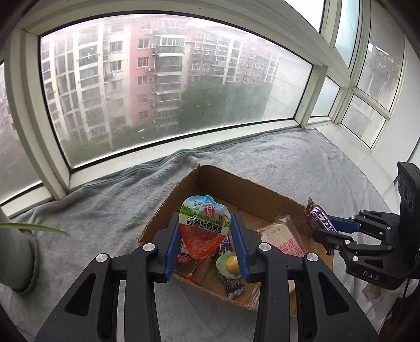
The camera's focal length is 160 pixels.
hey which is further back, the surface at (228, 304) or the surface at (341, 171)
the surface at (341, 171)
hey which is further back, the egg pouch near (204, 226) or the surface at (250, 114)
the surface at (250, 114)
hey which is further back, the surface at (78, 251) or the surface at (217, 227)
the surface at (78, 251)
Kindly provide the distance between the surface at (228, 304) and the egg pouch near (204, 226).
6.2 in
